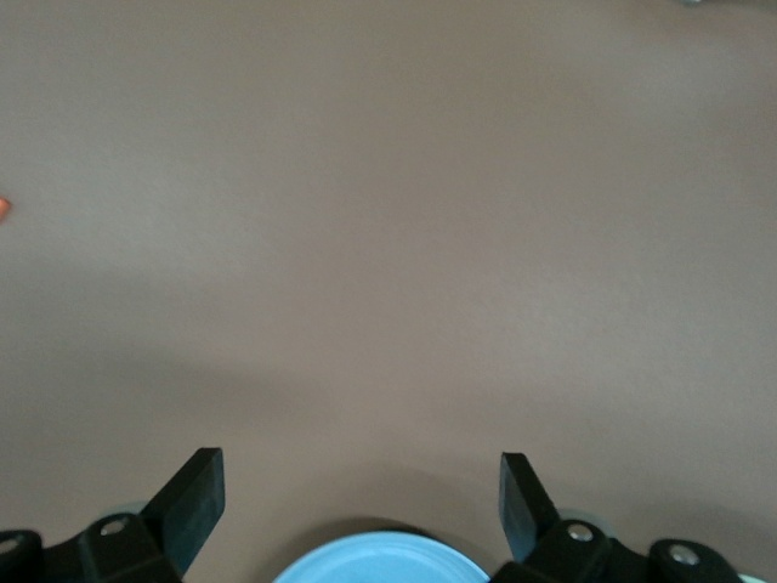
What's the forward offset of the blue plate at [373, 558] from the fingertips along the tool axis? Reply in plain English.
Depth-wise, along the approach, the blue plate at [373, 558] lies in front of the fingers by 0.160 meters.

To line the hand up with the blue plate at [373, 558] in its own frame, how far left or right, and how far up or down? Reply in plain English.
In the gripper's frame, pointing the fingers straight at the blue plate at [373, 558] calls for a shift of 0.004 meters to the left and 0.140 meters down.

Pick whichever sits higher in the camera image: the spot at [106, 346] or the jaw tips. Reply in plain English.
In the camera image, the spot at [106, 346] appears higher than the jaw tips.

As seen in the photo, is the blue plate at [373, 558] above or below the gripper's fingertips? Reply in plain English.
In the photo, the blue plate at [373, 558] is below the gripper's fingertips.

